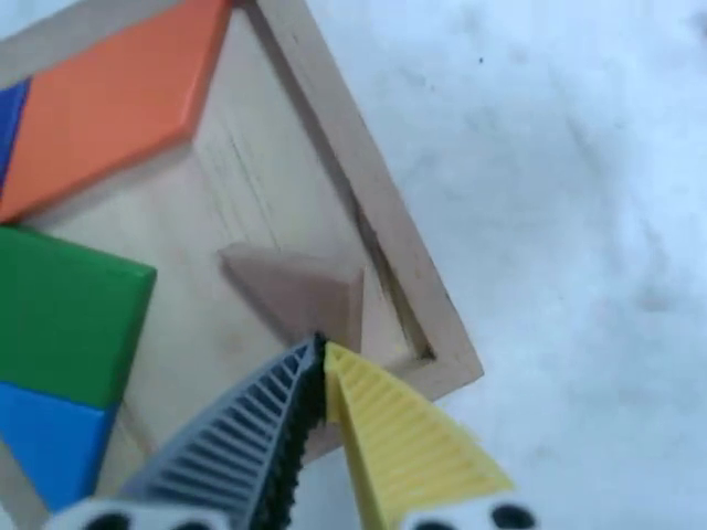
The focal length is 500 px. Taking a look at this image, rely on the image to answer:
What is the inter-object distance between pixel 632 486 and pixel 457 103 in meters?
0.116

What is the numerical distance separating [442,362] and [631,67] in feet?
0.289

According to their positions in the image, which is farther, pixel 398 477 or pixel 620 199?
pixel 620 199

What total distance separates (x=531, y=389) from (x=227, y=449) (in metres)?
0.085

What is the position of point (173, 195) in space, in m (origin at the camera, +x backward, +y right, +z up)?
(-0.125, -0.045, 0.018)

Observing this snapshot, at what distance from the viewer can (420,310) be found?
12.5 cm

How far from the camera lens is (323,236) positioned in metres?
0.127

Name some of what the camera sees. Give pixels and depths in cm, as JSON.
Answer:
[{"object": "square wooden tray", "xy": [365, 221], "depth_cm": 12.6}, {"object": "wood triangle", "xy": [299, 289], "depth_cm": 12.4}, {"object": "green square", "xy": [66, 315], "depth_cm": 11.9}]

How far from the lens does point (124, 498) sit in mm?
77

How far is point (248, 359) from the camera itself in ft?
0.428

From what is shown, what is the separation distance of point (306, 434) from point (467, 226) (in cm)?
6.5

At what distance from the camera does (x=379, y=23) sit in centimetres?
12.3

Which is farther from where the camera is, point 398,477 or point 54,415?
point 54,415

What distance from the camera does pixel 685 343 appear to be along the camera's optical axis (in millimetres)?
135

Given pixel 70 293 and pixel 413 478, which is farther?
pixel 70 293

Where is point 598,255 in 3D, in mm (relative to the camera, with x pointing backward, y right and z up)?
(-131, 64, 3)

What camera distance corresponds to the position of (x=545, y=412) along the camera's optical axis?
0.136 m

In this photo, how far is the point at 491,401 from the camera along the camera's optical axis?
5.33 inches
